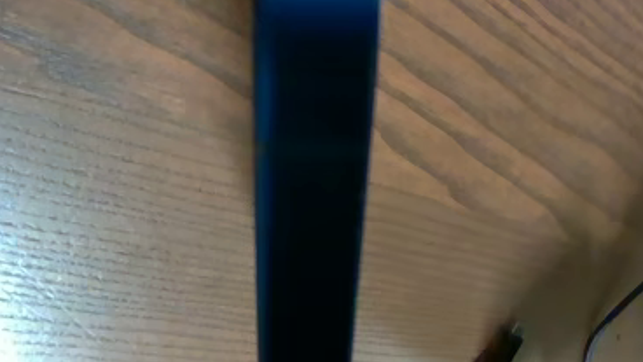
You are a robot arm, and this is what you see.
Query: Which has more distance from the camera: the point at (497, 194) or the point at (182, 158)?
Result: the point at (497, 194)
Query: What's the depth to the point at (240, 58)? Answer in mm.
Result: approximately 186 mm
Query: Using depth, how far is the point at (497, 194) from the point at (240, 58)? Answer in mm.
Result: approximately 149 mm
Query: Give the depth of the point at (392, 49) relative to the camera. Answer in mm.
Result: approximately 214 mm
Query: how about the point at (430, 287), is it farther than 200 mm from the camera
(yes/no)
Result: yes
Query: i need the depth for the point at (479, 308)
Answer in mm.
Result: approximately 307 mm
